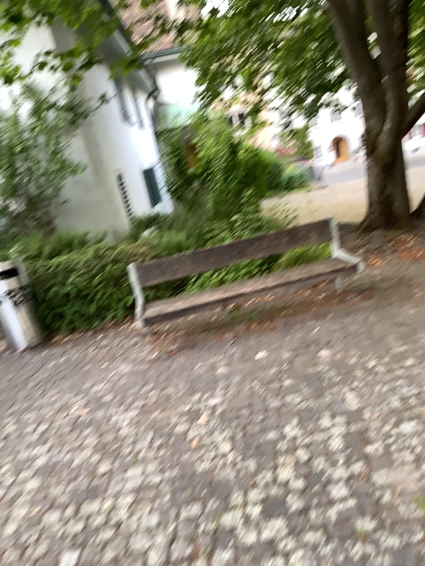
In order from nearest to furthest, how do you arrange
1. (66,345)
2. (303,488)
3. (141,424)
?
(303,488)
(141,424)
(66,345)

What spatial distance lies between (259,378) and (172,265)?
1594mm

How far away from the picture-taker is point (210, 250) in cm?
448

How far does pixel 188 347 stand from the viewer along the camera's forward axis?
409 cm

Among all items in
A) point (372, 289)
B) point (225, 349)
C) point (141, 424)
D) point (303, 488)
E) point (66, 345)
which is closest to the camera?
point (303, 488)

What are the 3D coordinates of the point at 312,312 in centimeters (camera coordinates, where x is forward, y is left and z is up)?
(439, -92, -28)

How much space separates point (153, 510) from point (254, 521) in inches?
19.2

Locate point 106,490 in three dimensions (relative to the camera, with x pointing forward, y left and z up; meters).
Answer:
(2.37, 0.54, -1.05)

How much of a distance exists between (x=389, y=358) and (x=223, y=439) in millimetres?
1280

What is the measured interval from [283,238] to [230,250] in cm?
54

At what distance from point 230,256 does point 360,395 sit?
2054mm

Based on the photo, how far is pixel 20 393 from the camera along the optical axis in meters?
3.79

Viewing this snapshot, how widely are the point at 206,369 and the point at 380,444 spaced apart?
1547 millimetres

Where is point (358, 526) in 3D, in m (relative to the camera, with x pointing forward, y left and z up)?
(1.85, -0.57, -0.96)

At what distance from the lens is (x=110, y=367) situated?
4004mm

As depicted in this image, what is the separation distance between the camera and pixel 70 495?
2.39m

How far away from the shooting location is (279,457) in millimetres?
2348

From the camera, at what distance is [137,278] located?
4.34 metres

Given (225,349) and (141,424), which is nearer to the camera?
(141,424)

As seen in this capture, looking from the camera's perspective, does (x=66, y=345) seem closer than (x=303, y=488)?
No

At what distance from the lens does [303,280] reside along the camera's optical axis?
13.7 feet

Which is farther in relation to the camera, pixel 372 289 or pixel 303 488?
pixel 372 289

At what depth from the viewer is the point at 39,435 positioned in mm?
3053
